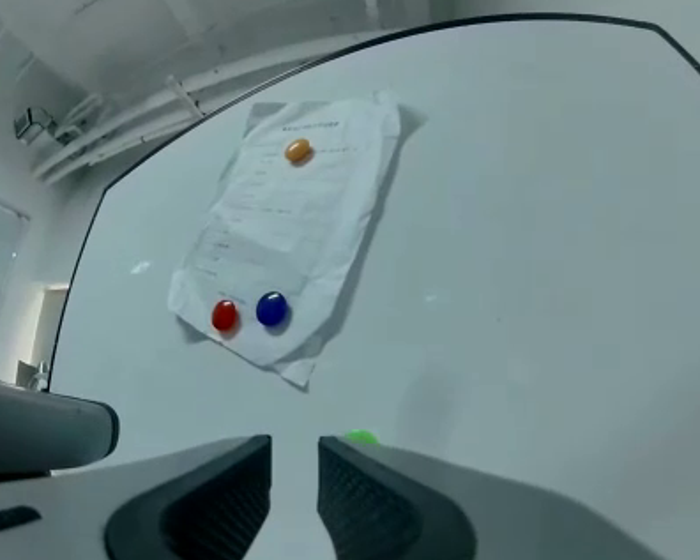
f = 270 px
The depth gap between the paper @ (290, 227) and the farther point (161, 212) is 10.5 centimetres.
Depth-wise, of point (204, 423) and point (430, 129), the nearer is point (204, 423).
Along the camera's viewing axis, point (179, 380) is 22.3 centimetres out.
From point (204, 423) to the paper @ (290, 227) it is 20.2 centimetres.
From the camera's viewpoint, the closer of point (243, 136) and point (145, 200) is point (243, 136).
